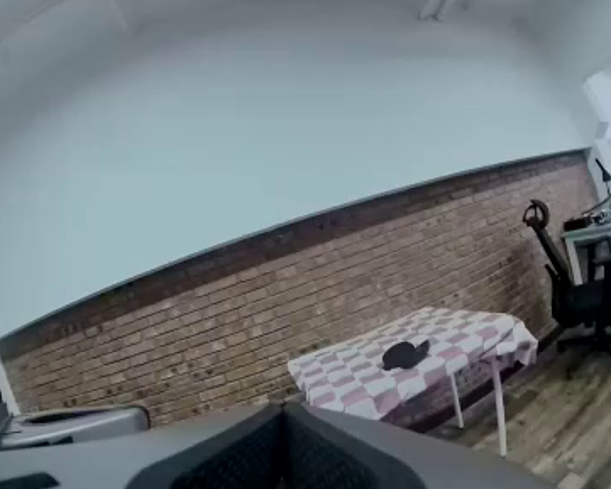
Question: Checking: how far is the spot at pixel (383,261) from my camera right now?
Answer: Approx. 1.383 metres.

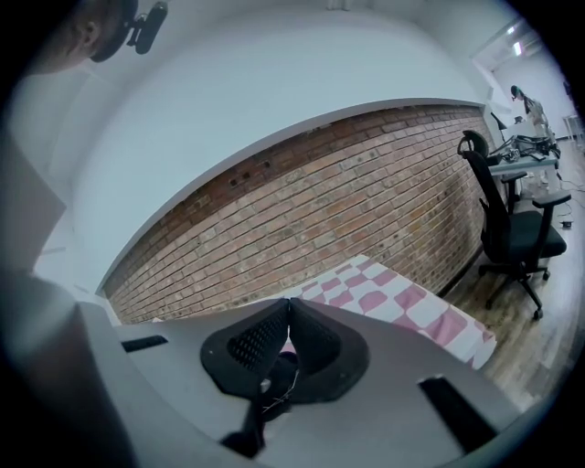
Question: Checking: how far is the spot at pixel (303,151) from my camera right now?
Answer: Approx. 0.626 metres.

